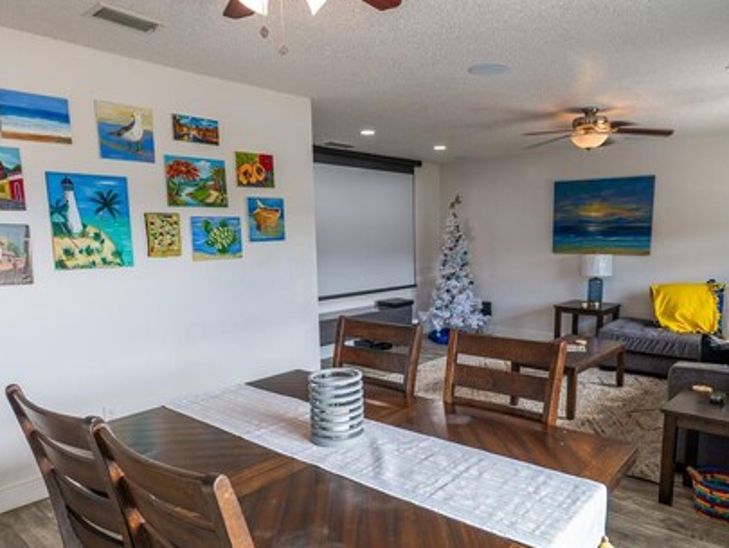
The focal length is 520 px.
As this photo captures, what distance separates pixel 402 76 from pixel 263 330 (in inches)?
78.3

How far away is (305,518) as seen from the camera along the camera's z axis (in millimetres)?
1171

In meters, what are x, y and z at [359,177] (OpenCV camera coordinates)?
(-0.04, -1.19, 6.70)

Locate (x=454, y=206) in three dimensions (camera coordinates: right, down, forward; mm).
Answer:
(1279, -923, 7253)

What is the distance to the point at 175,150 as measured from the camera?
11.1 ft

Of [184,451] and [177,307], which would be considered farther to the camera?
[177,307]

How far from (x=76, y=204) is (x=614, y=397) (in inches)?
163

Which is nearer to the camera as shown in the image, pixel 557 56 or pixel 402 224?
pixel 557 56

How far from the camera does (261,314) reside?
385 centimetres

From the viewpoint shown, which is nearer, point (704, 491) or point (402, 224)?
point (704, 491)

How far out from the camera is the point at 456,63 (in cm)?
313

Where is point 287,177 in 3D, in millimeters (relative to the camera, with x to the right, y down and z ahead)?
(-552, -696, 3957)

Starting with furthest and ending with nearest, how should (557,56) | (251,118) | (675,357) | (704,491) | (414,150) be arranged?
(414,150)
(675,357)
(251,118)
(557,56)
(704,491)

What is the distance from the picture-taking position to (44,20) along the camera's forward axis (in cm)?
268

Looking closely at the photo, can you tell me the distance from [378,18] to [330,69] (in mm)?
813

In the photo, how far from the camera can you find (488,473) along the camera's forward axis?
1339 millimetres

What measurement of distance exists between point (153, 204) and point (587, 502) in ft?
9.66

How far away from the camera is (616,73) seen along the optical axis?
325 cm

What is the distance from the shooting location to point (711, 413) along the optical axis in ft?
7.97

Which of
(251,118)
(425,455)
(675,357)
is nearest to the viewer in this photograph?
(425,455)

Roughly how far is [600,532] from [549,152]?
5850 mm

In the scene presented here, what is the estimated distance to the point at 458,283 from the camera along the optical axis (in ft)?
22.4

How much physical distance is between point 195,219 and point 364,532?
109 inches
